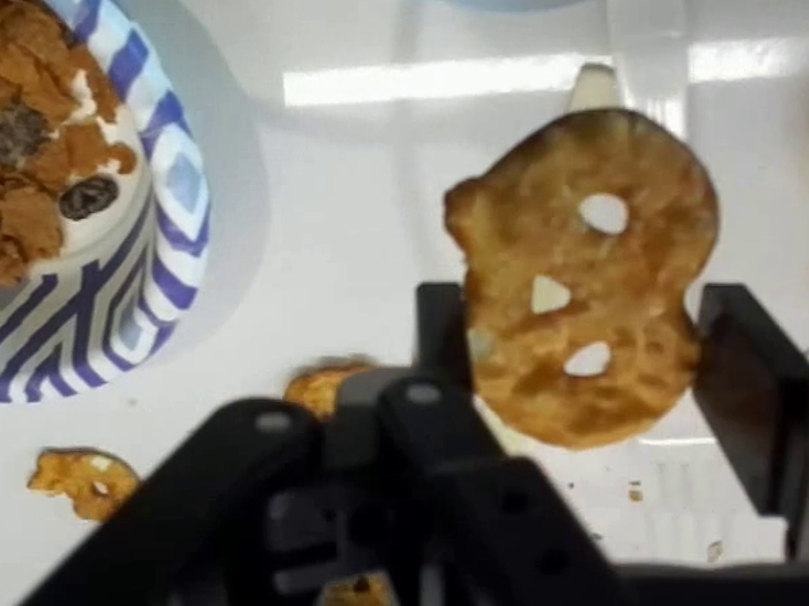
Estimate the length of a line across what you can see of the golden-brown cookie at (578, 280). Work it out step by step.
Actual size ≈ 4.0 cm
Edge pixels: (465, 301), (709, 257)
Size in the image = √((709 − 465)² + (301 − 257)²) = 248 px
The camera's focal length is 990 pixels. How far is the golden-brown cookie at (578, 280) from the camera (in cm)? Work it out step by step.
Depth = focal length × actual size / size in the image = 990 × 4.0 / 248 = 16.0 cm
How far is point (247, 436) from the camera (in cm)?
11.5
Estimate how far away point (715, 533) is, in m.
0.31
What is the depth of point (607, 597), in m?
0.08
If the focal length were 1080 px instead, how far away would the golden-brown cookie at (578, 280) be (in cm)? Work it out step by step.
Depth = focal length × actual size / size in the image = 1080 × 4.0 / 248 = 17.4 cm
